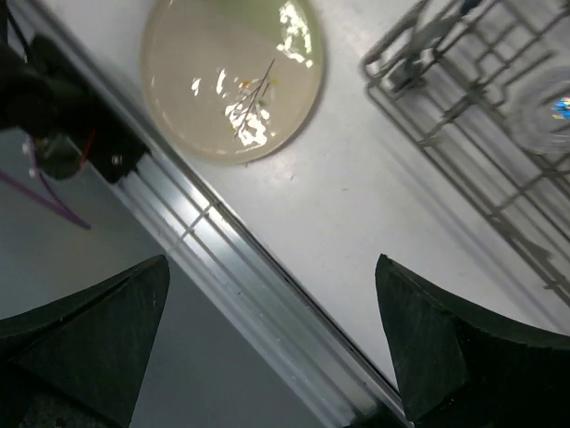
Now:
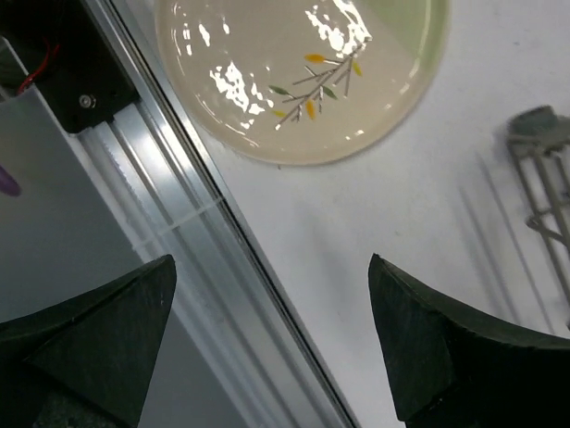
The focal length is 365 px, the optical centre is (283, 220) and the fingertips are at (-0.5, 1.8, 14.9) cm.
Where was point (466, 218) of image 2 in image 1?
[393, 160]
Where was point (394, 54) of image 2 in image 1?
[295, 62]
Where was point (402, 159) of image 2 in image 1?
[328, 131]
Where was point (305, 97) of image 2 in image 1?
[247, 112]
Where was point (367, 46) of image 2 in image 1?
[275, 64]
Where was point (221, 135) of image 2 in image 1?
[202, 155]
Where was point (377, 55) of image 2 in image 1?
[283, 67]
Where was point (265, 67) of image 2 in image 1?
[217, 100]
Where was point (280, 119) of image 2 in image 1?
[236, 132]
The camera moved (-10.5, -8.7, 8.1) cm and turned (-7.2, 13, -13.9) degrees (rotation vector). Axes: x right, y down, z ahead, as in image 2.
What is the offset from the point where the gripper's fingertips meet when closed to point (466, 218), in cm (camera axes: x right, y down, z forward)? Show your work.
In image 1: (393, 160)
Lens distortion: small
Without the rotation = (393, 160) rotated by (7.2, -13, 13.9) degrees = (326, 134)
Shift in x = 326 - 466 = -140 px
Pixels from centre = 326 - 283 = 43 px
Depth = (focal length * move right - pixels from centre * move ahead) / shift = (365 * (-10.5) - 43 * 8.1) / (-140) = (-3832.5 - 348.3) / (-140) = -4180.8 / (-140) = 29.9 cm
Right of the camera: about 15.2 cm
Down from the camera: about -0.2 cm
Offset = (right, down, depth) - fingertips = (15.2, -0.2, 29.9) - (-0.5, 1.8, 14.9) = (15.7, -2.0, 15.0) cm
If I closed now, would that point be between the fingertips? no
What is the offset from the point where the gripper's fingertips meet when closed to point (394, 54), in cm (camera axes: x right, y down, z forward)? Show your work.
In image 1: (295, 62)
Lens distortion: small
Without the rotation = (295, 62) rotated by (7.2, -13, 13.9) degrees = (257, 1)
Shift in x = 257 - 394 = -137 px
Pixels from centre = 257 - 283 = -26 px
Depth = (focal length * move right - pixels from centre * move ahead) / shift = (365 * (-10.5) - (-26) * 8.1) / (-137) = (-3832.5 - (-210.6)) / (-137) = -3621.9 / (-137) = 26.4 cm
Right of the camera = (x - centre x) * depth / focal length = (394 - 283) * 26.4 / 365 = 8.0 cm
Down from the camera = (y - centre y) * depth / focal length = (54 - 220) * 26.4 / 365 = -12.0 cm
Offset = (right, down, depth) - fingertips = (8.0, -12.0, 26.4) - (-0.5, 1.8, 14.9) = (8.5, -13.8, 11.5) cm
If I closed now, would that point be between the fingertips? no
